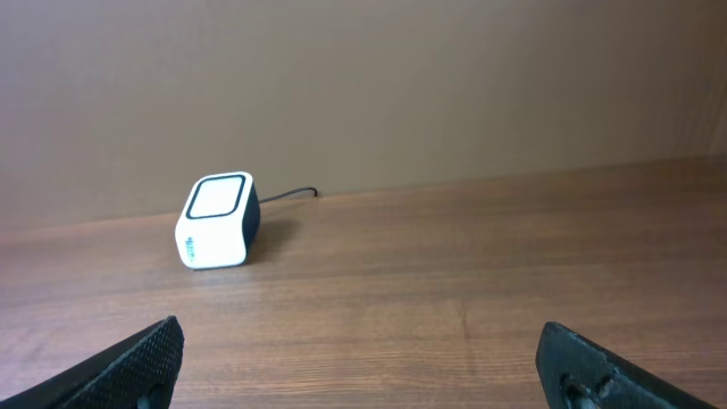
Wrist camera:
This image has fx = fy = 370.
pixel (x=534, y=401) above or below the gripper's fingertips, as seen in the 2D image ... Below.
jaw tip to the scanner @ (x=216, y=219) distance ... 41 centimetres.
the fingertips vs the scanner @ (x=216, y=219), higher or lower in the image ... Lower.
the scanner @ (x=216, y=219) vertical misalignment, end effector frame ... 14 centimetres down.
